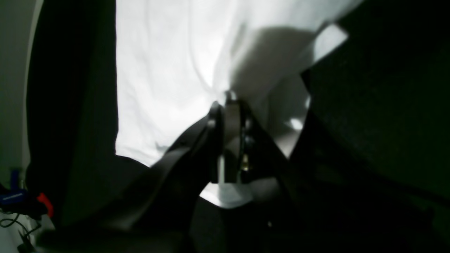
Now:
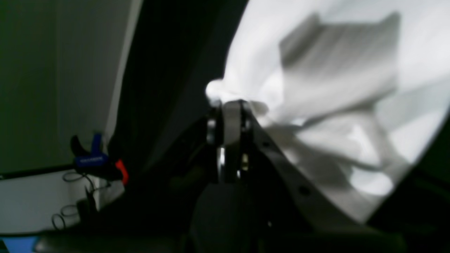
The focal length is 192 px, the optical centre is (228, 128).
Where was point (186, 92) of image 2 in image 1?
[86, 107]
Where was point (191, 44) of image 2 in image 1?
[80, 60]
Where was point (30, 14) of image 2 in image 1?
out of view
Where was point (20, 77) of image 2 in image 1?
out of view
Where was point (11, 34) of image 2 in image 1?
out of view
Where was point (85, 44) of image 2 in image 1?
out of view
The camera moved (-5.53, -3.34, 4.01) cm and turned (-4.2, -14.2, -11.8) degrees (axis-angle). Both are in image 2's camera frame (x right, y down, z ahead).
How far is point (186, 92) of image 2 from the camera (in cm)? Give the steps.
Same point in image 1: (86, 107)
Lens distortion: small
With the camera's turn undone = (86, 107) rotated by (4.2, 14.2, 11.8) degrees = (155, 75)
Parallax in x = 155 - 186 = -31 px
Pixels from centre = 155 - 228 = -73 px
Depth = (focal length * move right - pixels from centre * move ahead) / parallax = (192 * (-5.53) - (-73) * 4.01) / (-31) = (-1061.76 - (-292.73)) / (-31) = -769.03 / (-31) = 24.8 cm
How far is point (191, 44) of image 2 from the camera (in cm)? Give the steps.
Same point in image 1: (80, 60)
Lens distortion: small
With the camera's turn undone = (80, 60) rotated by (4.2, 14.2, 11.8) degrees = (157, 32)
Parallax in x = 157 - 191 = -34 px
Pixels from centre = 157 - 228 = -71 px
Depth = (focal length * move right - pixels from centre * move ahead) / parallax = (192 * (-5.53) - (-71) * 4.01) / (-34) = (-1061.76 - (-284.71)) / (-34) = -777.05 / (-34) = 22.9 cm
